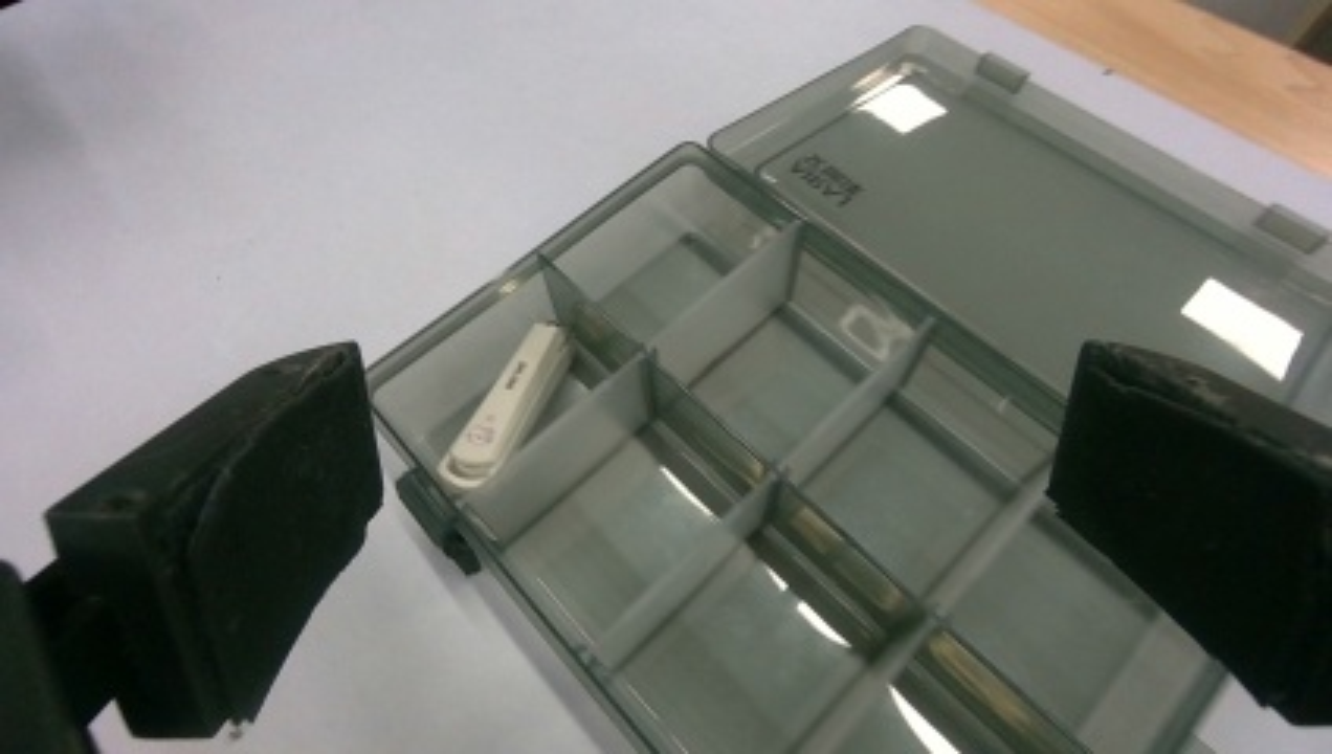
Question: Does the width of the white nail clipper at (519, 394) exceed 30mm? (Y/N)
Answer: N.

